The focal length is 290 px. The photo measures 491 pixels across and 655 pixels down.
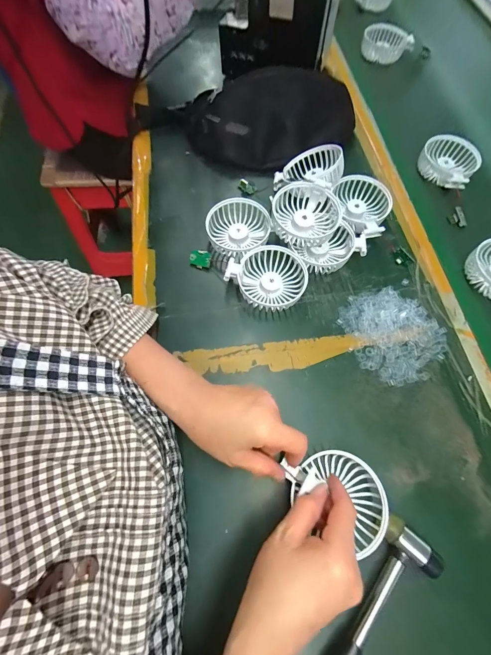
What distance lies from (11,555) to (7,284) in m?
0.16

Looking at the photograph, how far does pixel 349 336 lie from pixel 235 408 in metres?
0.19

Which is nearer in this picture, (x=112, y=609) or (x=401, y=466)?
(x=112, y=609)

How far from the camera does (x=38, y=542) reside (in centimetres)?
15.6

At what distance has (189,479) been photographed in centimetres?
32.4

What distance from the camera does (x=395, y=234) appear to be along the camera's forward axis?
0.42 m

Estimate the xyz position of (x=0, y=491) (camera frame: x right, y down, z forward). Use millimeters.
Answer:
(-128, 86, 150)

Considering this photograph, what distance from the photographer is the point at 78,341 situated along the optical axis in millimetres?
219

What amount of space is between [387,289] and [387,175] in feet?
0.77

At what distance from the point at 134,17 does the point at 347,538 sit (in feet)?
2.58

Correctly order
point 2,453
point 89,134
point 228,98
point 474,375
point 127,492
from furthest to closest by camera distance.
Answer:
1. point 89,134
2. point 228,98
3. point 474,375
4. point 127,492
5. point 2,453

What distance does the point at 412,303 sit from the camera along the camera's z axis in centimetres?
37.7

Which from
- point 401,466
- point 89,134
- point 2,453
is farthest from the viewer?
point 89,134

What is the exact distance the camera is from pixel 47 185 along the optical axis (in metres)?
0.81

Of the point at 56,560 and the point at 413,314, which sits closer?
the point at 56,560

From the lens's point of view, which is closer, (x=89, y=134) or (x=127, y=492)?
(x=127, y=492)

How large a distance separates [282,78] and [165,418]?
51.1 centimetres

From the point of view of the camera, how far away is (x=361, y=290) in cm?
39.4

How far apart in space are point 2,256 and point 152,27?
1.784 ft

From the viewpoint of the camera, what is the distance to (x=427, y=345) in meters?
0.36

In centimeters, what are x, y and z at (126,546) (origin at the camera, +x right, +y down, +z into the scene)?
(-7.1, 13.1, 17.2)

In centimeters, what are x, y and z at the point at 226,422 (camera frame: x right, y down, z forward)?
(-1.7, 8.3, 24.9)

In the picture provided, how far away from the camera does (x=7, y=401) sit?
16.5cm
